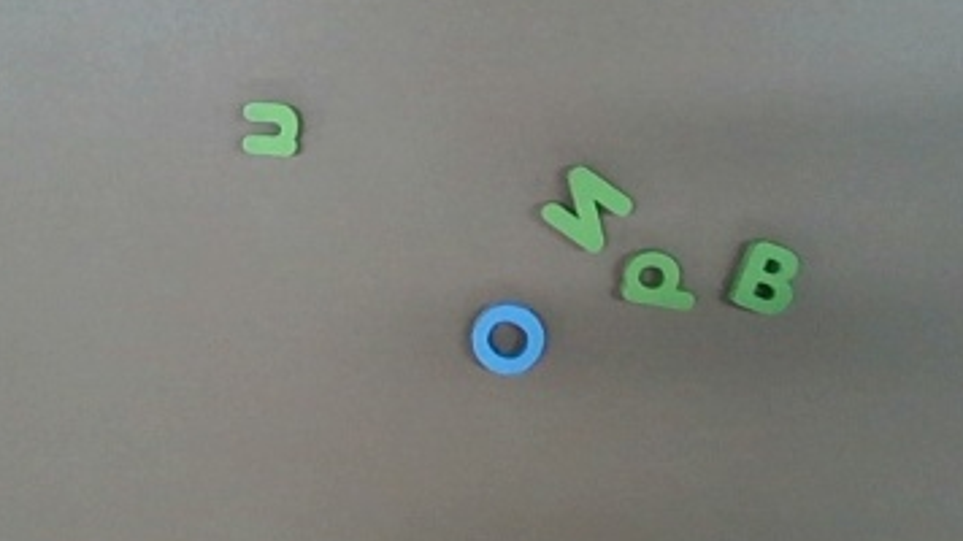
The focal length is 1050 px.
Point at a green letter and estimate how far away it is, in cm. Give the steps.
Pixel: (766, 271)
Opposite edges: (754, 312), (778, 243)
Size in pixels = sqrt((778 - 754)**2 + (312 - 243)**2) = 73 px
Real size ~ 3.3 cm
Distance = focal length * real size / size in pixels = 1050 * 3.3 / 73 = 47.5 cm
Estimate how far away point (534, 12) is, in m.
0.462
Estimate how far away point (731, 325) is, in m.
0.484
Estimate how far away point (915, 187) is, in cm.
46.9
